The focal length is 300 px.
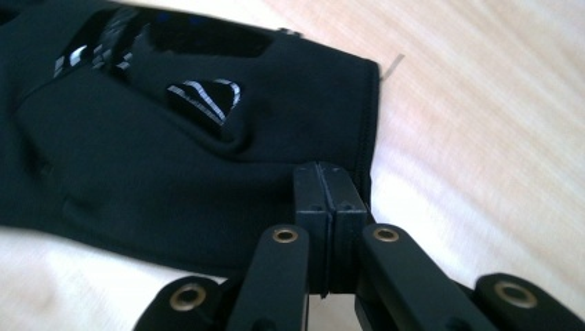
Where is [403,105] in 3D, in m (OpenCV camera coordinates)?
(0.052, -0.028, 0.139)

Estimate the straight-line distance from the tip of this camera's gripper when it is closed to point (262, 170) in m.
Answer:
0.020

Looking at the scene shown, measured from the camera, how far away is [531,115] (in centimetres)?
14.4

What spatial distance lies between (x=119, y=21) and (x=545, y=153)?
0.198m

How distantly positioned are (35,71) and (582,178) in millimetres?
236

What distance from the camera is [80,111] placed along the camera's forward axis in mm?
108

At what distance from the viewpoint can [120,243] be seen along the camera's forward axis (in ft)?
0.309

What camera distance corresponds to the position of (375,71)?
0.141 m

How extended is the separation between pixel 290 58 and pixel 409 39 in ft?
0.215

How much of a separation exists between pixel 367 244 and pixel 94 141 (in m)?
0.096

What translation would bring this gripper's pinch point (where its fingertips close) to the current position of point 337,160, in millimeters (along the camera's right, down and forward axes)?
(9, -8, 5)

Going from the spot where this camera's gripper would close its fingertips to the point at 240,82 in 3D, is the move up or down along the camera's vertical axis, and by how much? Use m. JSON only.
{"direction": "up", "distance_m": 0.040}

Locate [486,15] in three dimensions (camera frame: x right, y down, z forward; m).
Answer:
(0.105, -0.081, 0.161)

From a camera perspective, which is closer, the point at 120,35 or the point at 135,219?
the point at 135,219

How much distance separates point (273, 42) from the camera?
129 millimetres

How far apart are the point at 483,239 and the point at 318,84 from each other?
0.096 m

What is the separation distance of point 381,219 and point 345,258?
54 mm

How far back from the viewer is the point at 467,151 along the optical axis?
136mm

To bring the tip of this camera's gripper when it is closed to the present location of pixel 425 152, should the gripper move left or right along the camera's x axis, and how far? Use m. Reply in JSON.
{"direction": "right", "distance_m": 0.051}

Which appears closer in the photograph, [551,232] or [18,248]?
[18,248]

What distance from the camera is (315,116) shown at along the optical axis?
122mm

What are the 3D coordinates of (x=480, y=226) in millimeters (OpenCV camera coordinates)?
(81, 27, 128)

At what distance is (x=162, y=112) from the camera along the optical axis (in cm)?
11.4

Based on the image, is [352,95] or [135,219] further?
[352,95]

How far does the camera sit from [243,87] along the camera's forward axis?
0.120 metres

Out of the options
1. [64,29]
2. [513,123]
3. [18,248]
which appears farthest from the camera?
[513,123]

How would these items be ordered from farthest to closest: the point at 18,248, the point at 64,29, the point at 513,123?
the point at 513,123 > the point at 64,29 > the point at 18,248
